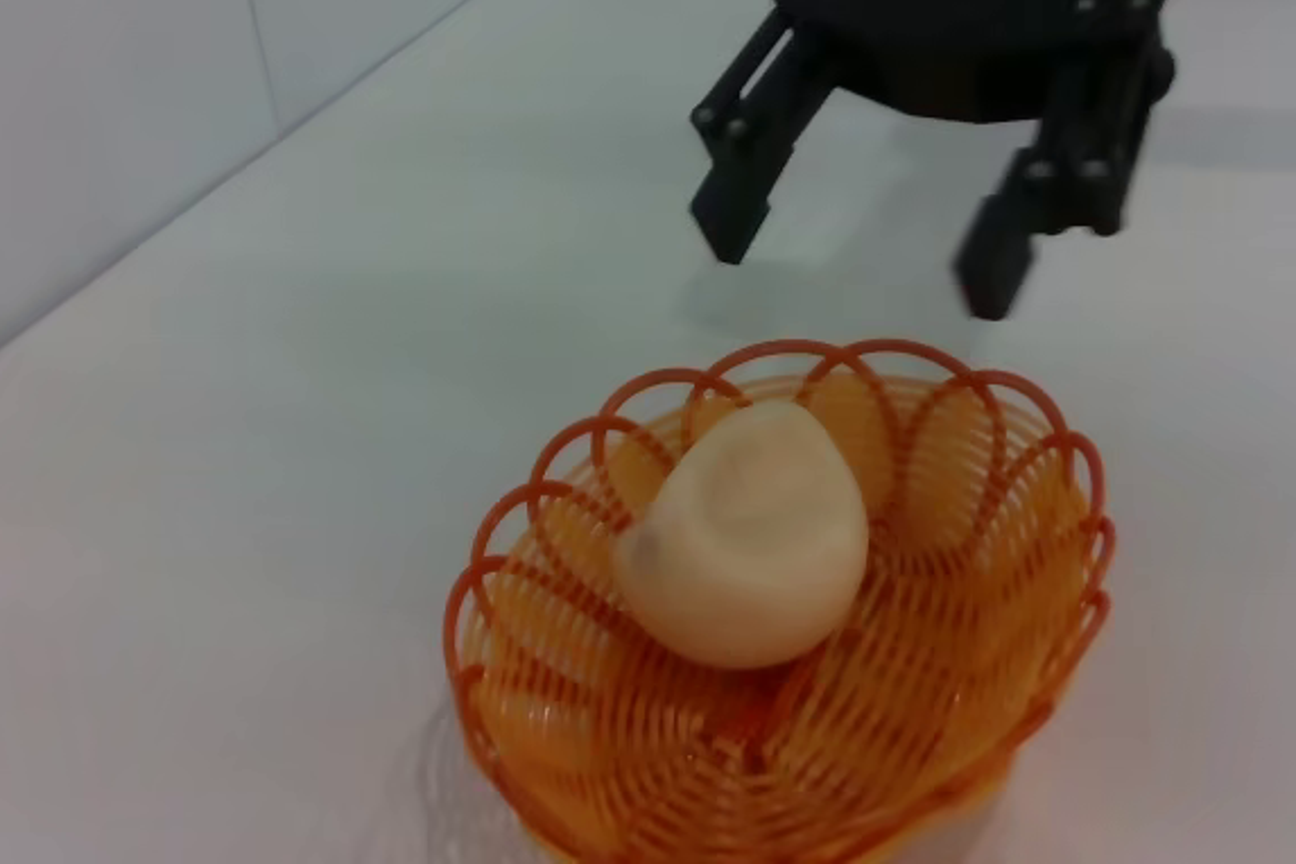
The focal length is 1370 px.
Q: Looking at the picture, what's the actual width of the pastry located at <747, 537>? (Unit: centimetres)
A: 5.9 cm
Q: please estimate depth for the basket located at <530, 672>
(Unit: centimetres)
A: 29.0 cm
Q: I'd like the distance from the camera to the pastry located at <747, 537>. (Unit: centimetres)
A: 28.7 cm
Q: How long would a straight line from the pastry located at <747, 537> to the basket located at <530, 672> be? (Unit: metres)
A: 0.054 m
